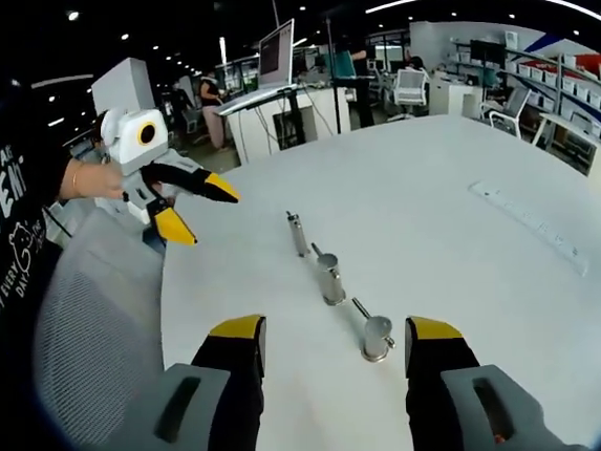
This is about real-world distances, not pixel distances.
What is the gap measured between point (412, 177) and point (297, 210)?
9.35 inches

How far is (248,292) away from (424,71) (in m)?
3.468

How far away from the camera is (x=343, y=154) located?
533mm

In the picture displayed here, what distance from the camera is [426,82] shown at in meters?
2.505

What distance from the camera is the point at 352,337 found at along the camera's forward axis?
0.198m

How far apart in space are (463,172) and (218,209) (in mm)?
533

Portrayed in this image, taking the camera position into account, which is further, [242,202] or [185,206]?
[185,206]

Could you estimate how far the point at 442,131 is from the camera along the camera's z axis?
1.921 ft

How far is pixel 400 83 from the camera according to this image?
8.061 ft

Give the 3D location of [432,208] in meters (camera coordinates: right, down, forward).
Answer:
(0.214, -0.028, 0.316)

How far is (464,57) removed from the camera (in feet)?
9.239

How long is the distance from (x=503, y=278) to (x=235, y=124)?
81.03 inches

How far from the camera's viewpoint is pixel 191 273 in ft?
1.028

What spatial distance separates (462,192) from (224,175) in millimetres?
569

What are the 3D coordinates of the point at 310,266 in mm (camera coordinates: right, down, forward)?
(13, 53, 281)

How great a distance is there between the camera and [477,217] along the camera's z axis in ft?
0.898

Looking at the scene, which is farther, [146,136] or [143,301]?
[143,301]

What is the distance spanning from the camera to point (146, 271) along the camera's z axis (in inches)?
12.43

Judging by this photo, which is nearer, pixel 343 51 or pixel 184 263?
pixel 184 263

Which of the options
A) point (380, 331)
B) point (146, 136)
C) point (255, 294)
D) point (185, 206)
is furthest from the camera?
point (185, 206)

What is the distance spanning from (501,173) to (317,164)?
0.459 metres

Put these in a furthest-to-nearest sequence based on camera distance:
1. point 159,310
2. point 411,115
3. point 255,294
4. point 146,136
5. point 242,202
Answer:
point 411,115 → point 242,202 → point 159,310 → point 255,294 → point 146,136

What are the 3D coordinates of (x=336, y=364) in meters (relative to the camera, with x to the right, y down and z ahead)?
(0.030, 0.133, 0.180)
